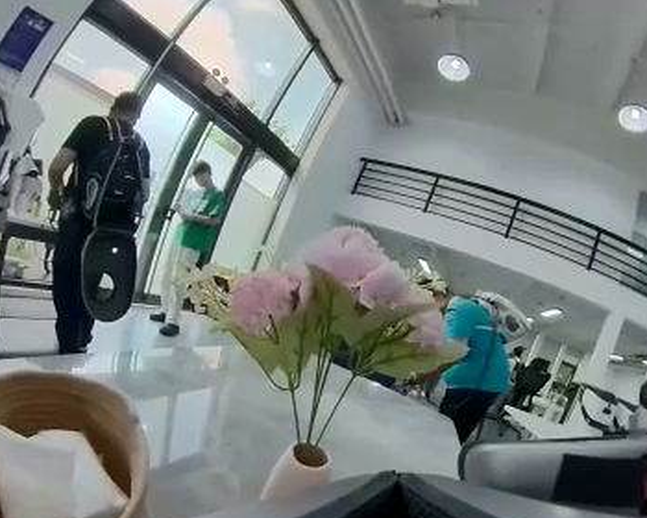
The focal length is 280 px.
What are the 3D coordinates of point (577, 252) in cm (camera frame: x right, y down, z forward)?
(419.3, -36.9, 358.4)

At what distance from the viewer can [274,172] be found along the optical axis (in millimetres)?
4772

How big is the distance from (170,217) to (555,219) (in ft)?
19.154

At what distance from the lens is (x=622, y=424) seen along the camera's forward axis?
1.933m

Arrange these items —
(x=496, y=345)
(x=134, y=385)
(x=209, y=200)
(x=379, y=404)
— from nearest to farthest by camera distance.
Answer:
(x=134, y=385) → (x=379, y=404) → (x=496, y=345) → (x=209, y=200)

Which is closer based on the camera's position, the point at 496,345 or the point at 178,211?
the point at 496,345

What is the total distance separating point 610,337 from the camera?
9.419ft

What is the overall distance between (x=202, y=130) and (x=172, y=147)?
43.9 centimetres

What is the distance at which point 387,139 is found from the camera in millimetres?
5953

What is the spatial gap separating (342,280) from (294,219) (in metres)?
4.844

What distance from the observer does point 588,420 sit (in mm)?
2097

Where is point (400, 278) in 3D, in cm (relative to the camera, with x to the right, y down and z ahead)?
(4.7, 1.1, 16.9)

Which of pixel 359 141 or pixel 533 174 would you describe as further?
pixel 359 141

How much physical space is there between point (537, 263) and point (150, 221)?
5543 mm

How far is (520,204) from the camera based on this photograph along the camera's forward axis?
14.097 ft

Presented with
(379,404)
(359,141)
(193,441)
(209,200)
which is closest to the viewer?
(193,441)

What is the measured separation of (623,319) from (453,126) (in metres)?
4.828

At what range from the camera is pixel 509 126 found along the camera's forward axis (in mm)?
4715

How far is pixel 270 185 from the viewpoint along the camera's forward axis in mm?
4787

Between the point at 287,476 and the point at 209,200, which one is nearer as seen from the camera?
the point at 287,476

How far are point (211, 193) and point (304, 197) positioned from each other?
1.962 m

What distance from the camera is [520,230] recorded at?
415.7 centimetres

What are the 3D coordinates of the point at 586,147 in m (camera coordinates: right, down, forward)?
(4.720, -2.513, 3.904)
